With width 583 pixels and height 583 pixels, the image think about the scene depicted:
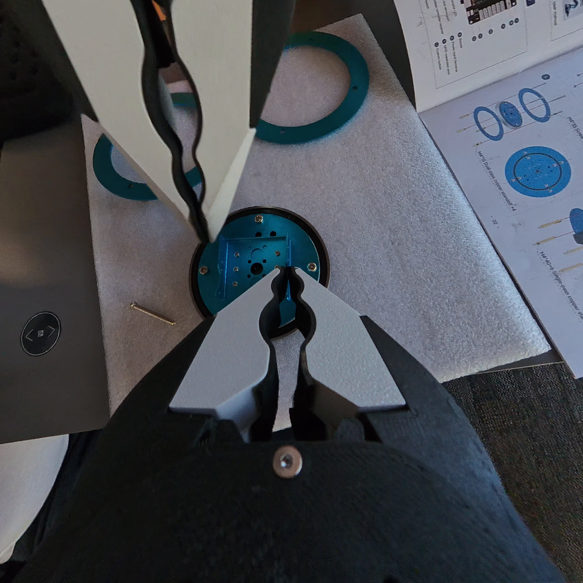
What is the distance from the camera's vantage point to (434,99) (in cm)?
19.3

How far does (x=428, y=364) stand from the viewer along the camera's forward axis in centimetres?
15.1

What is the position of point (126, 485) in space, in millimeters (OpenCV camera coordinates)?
(-34, 40, 50)

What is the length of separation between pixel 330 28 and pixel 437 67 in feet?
0.364

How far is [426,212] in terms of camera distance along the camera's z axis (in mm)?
174

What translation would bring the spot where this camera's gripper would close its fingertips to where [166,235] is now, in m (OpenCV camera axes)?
(-0.099, -0.032, 0.043)

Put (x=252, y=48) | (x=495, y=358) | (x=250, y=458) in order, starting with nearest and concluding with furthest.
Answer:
(x=250, y=458) → (x=252, y=48) → (x=495, y=358)

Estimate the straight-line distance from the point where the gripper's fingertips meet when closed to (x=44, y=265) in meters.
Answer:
0.217

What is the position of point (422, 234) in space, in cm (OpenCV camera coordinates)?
(9.1, -4.0, 17.0)

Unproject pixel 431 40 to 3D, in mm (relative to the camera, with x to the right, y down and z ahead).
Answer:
(104, -187, 182)

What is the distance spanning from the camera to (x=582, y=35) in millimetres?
181

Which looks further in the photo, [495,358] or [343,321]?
[495,358]

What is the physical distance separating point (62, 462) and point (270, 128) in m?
0.423

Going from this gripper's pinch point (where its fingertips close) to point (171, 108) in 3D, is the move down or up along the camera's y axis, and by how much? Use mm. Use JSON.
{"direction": "up", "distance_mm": 87}

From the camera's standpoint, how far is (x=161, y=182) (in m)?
0.108

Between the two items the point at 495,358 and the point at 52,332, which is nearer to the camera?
the point at 495,358

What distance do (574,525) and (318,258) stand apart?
1104 millimetres

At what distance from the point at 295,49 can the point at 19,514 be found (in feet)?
1.725

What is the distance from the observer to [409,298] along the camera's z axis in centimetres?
16.2

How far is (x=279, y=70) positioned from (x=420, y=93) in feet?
0.407

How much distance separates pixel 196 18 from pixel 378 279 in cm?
14.9

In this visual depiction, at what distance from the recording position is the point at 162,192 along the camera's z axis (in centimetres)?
11.2

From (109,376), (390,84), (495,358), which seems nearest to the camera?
(495,358)

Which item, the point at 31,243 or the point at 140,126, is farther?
the point at 31,243

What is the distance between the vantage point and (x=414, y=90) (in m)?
0.202

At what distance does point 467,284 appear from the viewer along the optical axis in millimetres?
159

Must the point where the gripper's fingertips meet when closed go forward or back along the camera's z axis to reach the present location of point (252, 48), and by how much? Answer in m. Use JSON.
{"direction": "back", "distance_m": 0.069}
